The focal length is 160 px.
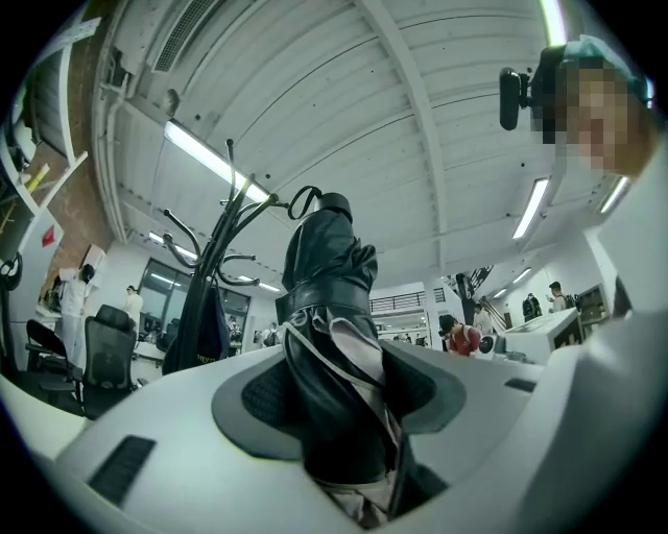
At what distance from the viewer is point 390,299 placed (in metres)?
3.778

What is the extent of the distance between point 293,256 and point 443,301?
4.700 m

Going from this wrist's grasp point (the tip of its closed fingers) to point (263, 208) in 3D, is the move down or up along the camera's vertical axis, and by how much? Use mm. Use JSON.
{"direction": "up", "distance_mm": 178}

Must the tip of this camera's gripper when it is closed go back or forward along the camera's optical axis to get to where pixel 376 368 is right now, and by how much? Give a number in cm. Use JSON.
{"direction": "back", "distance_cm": 2.9}

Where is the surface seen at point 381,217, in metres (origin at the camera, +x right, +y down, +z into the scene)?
(0.664, -0.705, 2.213)

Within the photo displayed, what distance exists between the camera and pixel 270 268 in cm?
379.8

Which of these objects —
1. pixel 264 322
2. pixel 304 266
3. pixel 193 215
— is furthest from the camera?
pixel 264 322

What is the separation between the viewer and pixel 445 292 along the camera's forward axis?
149.30 inches

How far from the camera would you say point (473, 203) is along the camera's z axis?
1.751m

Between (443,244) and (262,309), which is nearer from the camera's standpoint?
(443,244)

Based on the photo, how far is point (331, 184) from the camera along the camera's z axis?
1759 millimetres

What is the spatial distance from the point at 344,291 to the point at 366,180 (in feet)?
6.317

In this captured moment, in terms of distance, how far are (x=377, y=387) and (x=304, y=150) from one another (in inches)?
72.50

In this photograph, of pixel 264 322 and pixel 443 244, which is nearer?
pixel 443 244

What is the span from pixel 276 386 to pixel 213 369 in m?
0.036

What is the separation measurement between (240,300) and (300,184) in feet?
13.503

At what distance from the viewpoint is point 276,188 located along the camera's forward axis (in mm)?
1795

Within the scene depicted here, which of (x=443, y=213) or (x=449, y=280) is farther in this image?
(x=449, y=280)

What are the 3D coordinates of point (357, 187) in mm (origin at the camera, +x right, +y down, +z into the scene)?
(258, -949, 1788)

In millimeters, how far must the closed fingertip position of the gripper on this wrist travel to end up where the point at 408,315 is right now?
3874

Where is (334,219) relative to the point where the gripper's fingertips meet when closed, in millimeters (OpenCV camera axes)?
(-9, -91, 15)

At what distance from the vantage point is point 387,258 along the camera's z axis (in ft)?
10.456

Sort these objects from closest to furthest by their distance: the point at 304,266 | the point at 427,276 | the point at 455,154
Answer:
the point at 304,266 < the point at 455,154 < the point at 427,276

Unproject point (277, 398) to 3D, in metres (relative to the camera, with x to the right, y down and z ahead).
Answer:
(-0.035, 0.079, 0.074)

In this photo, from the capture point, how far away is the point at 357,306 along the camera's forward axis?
0.101 m

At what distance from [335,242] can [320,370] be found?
0.279ft

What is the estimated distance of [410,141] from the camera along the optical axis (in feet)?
4.046
